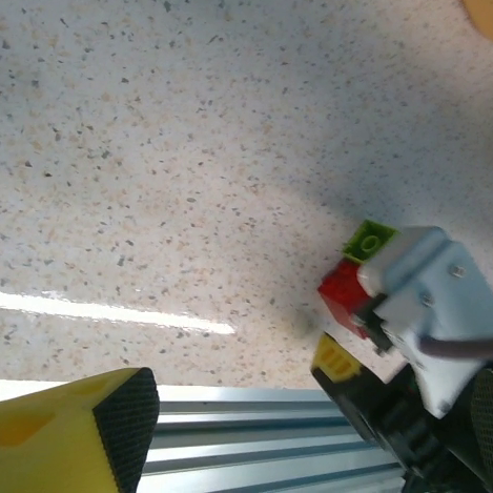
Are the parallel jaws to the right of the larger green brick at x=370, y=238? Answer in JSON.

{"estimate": false}

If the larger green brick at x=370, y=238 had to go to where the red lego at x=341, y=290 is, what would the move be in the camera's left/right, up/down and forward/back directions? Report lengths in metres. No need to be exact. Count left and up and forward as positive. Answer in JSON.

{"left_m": 0.02, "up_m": -0.04, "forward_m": -0.01}

